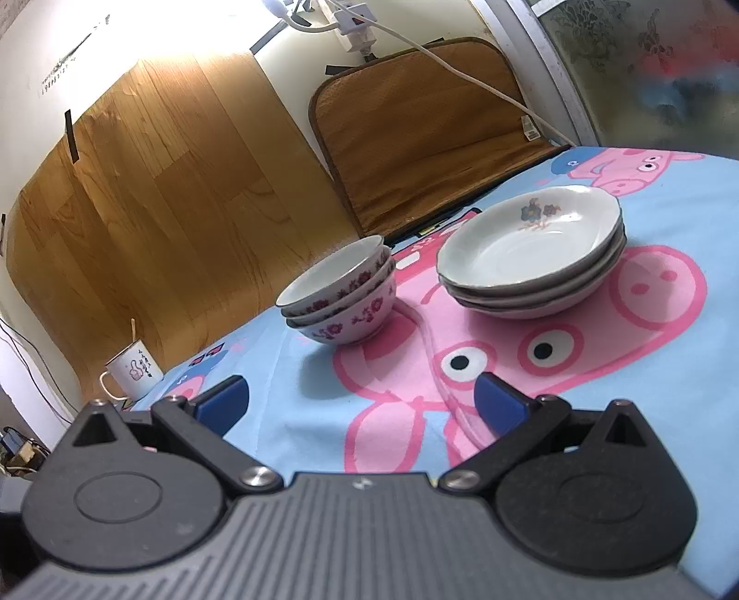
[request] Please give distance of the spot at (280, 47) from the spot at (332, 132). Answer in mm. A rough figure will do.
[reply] Approximately 188 millimetres.
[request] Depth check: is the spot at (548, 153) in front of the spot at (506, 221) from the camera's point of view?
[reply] no
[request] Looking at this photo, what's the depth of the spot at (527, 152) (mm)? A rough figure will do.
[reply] Roughly 496 millimetres.
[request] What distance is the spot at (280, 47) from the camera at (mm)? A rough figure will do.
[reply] Its depth is about 454 millimetres.
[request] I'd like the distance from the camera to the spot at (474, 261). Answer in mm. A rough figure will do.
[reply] Estimated at 206 millimetres.
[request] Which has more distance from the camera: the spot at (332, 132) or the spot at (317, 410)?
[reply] The spot at (332, 132), by depth.
